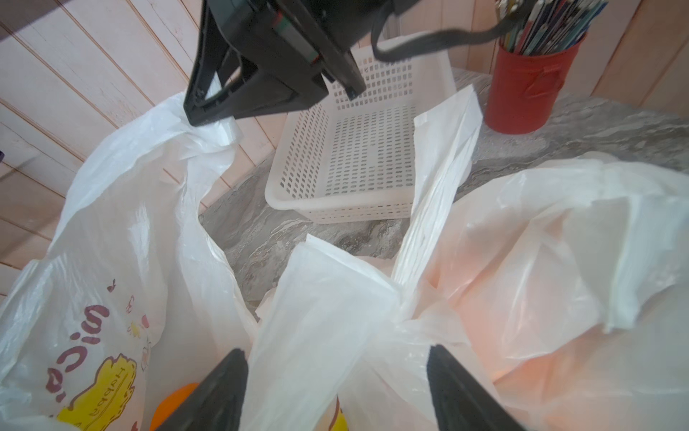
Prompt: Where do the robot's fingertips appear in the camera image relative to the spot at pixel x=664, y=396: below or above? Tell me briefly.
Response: In the camera image, the robot's fingertips are above the spot at pixel x=664, y=396.

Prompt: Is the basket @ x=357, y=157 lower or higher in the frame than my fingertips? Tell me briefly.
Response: In the frame, the basket @ x=357, y=157 appears higher than the fingertips.

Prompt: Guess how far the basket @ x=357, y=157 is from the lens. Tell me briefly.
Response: 0.452 m, roughly.

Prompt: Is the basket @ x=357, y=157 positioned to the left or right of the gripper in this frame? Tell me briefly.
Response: Right, as far as I can tell.

